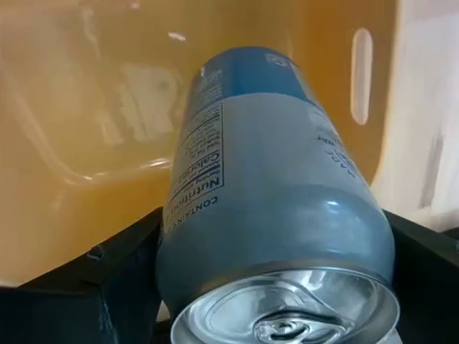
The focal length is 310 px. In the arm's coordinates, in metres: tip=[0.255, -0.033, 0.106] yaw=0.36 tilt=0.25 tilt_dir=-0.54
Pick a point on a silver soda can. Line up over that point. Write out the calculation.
Silver soda can: at (277, 252)
Where the gripper would land: (275, 224)
Gap right in the image ≈ -0.009 m
Gap up in the image ≈ 0.024 m, ignoring height (the point only appears below the landing spot because of the viewpoint)
Image right, in the arm's axes = (cos(yaw), sin(yaw)) = (cos(0.36), sin(0.36)) = (0.936, 0.352)
Image up, in the arm's axes = (-sin(yaw), cos(yaw)) = (-0.352, 0.936)
Move = gap right * image right + gap up * image up = -0.009 * (0.936, 0.352) + 0.024 * (-0.352, 0.936) = (-0.017, 0.019) m
Target = tip + move = (0.255, -0.033) + (-0.017, 0.019) = (0.238, -0.014) m
Length of the move = sqrt((-0.017)^2 + 0.019^2) = 0.025 m
Lined up already (within 0.02 m)? 0.025 >= 0.02, so no
